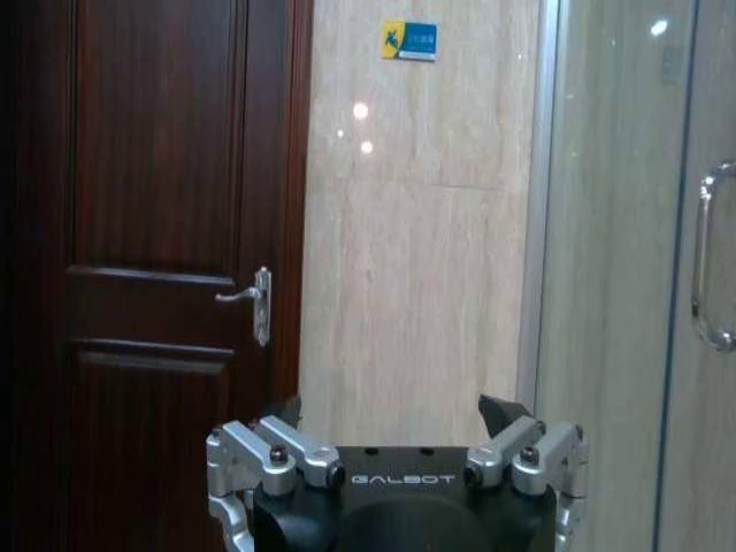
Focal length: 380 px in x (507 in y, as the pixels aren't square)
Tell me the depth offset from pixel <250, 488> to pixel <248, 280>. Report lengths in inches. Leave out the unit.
31.4
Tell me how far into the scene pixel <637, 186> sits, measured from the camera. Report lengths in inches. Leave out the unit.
21.8
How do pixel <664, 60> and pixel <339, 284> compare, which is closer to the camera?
pixel <664, 60>
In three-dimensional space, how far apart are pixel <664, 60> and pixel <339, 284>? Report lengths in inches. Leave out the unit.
24.7
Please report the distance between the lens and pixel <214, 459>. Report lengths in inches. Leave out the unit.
5.7
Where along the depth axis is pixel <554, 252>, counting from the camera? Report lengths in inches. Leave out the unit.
31.1
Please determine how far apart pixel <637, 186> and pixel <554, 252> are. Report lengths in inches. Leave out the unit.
9.6
